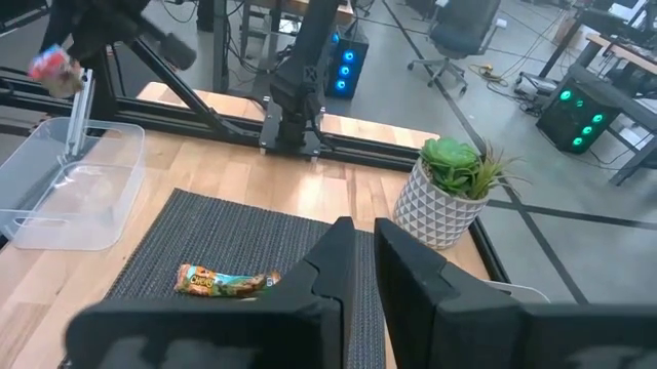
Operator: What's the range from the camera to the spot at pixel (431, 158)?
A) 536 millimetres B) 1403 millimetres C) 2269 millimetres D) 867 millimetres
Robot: A
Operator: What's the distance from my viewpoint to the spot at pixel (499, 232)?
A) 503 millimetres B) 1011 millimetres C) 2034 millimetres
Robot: C
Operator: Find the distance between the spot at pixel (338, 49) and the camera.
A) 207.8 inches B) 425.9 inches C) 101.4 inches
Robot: C
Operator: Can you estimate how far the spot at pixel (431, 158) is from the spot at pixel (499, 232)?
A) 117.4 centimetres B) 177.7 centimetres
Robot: B
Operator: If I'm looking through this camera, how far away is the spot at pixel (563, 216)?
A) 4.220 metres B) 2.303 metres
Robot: B
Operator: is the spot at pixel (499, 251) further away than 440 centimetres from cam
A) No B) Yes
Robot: A
